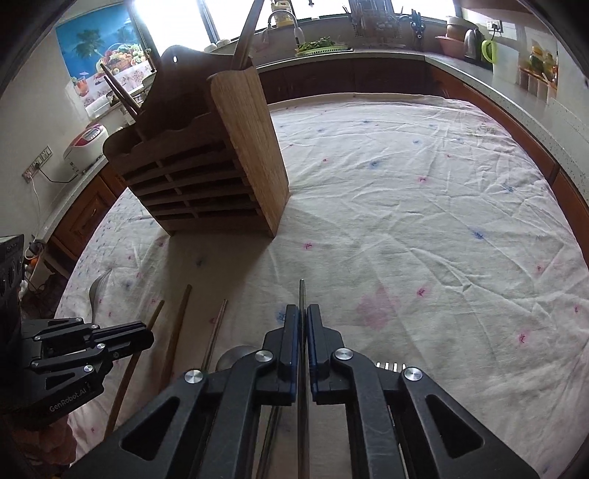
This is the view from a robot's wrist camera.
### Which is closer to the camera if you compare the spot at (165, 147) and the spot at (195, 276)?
the spot at (165, 147)

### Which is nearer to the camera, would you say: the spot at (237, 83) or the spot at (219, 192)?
the spot at (237, 83)

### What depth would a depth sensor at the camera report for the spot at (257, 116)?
14.5 centimetres

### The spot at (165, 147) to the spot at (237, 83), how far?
6.9 centimetres

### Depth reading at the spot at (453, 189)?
18.2 centimetres

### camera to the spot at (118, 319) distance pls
18.1 centimetres

